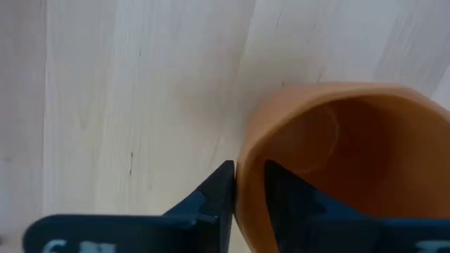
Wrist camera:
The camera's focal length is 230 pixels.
How far is the orange-brown mug at <338, 169> from the end effector fingertips?
[a] 8.9 cm
[b] 13.7 cm
[c] 5.8 cm
[a]

